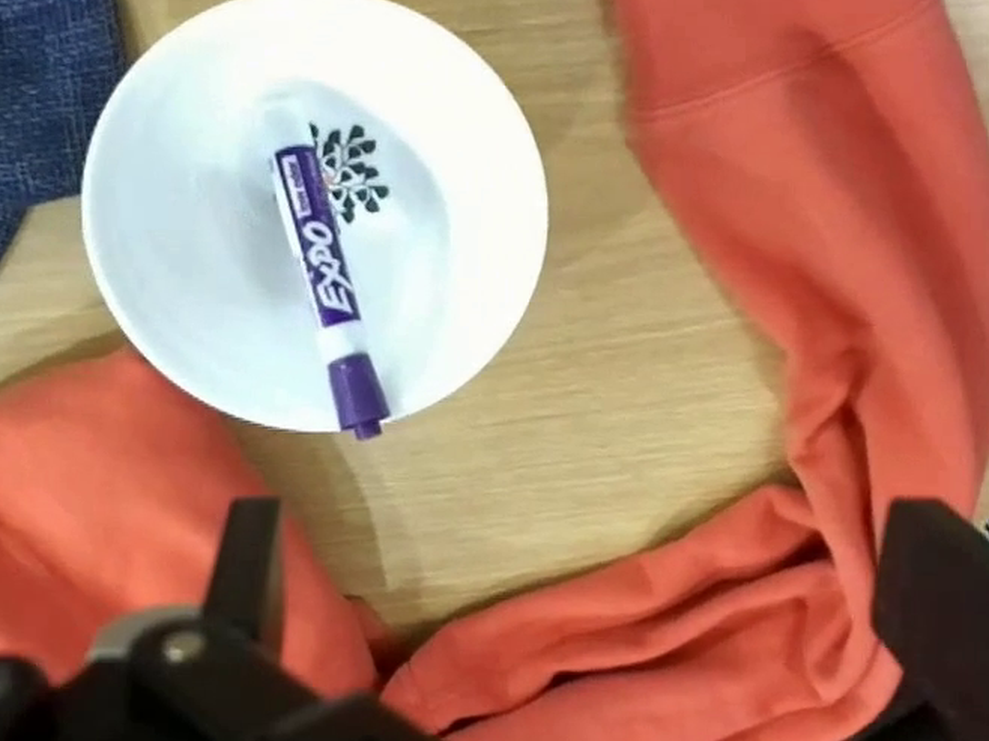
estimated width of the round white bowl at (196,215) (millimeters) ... 150
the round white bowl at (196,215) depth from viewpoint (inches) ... 15.8
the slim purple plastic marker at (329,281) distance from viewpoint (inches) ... 14.8
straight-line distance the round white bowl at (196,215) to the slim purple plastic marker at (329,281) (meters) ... 0.062
